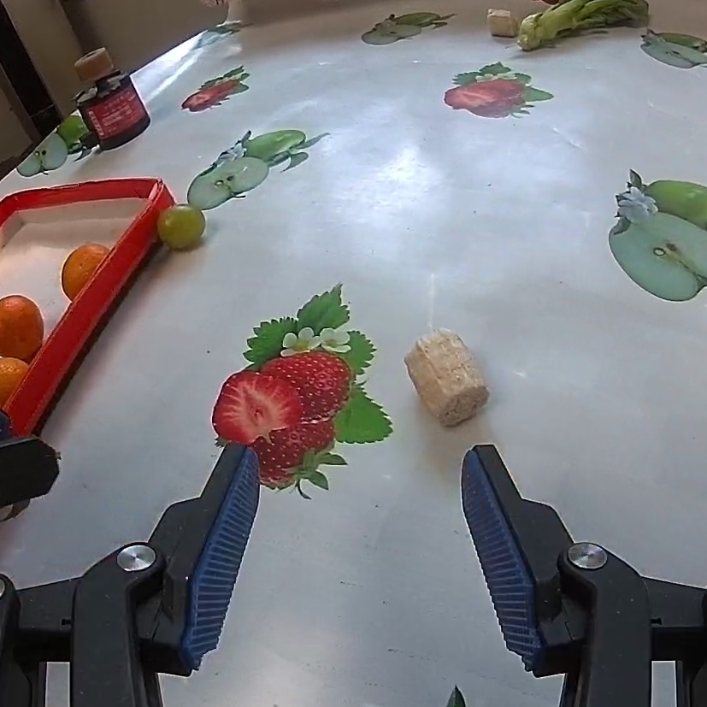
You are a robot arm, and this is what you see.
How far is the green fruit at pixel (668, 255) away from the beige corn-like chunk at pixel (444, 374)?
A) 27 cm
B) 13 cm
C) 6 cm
B) 13 cm

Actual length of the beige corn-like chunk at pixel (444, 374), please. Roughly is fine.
3 cm.

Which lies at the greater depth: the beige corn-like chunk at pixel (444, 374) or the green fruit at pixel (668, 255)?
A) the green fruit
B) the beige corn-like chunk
A) the green fruit

